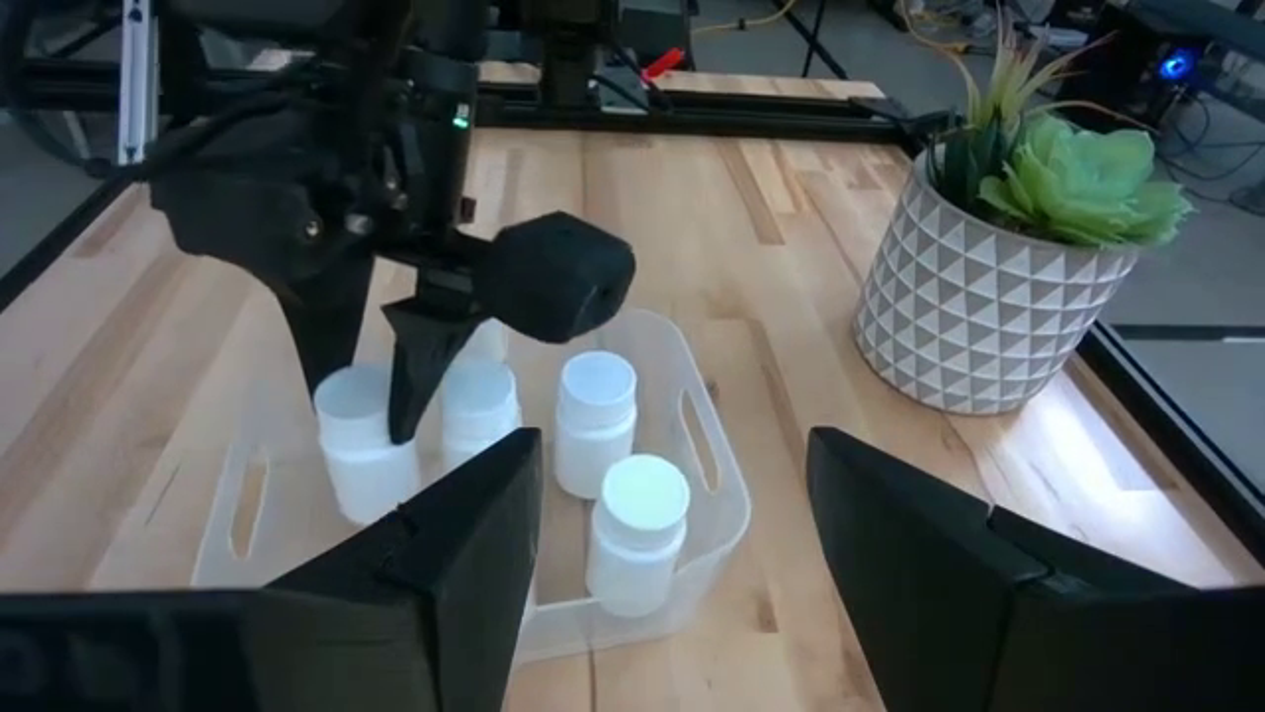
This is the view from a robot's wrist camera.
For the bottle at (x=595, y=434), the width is 4 cm.
